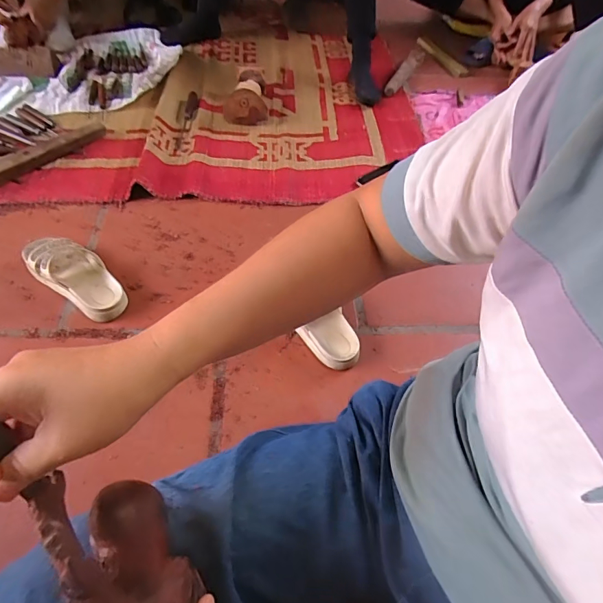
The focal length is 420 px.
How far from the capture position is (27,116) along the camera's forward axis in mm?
1000

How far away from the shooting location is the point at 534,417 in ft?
0.731

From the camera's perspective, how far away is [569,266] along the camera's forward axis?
198 mm

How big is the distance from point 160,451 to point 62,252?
0.408m

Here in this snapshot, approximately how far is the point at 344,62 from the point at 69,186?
0.934m

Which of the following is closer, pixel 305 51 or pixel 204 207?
pixel 204 207

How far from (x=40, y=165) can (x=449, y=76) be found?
45.86 inches

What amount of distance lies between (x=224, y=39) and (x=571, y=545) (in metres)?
1.557

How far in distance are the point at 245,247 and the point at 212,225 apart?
3.39 inches

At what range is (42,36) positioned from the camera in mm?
1164

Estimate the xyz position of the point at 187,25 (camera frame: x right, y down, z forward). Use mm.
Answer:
(-375, -905, 1371)

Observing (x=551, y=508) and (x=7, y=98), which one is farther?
(x=7, y=98)

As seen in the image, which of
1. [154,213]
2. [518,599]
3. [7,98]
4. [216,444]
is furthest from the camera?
[7,98]

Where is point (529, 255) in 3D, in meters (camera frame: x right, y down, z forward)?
(0.116, -0.024, 0.212)

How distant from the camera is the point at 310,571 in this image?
359mm

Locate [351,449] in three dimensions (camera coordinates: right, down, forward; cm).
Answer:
(4.8, 14.3, 40.4)

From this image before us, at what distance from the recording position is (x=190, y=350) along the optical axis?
0.258 metres

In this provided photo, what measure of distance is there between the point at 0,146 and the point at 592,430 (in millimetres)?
1176

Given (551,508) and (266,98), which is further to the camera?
(266,98)

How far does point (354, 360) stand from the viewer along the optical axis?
673 mm

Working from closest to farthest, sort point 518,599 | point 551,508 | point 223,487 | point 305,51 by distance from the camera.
point 551,508 → point 518,599 → point 223,487 → point 305,51

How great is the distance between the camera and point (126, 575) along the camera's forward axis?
0.280 m

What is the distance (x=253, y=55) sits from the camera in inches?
52.61
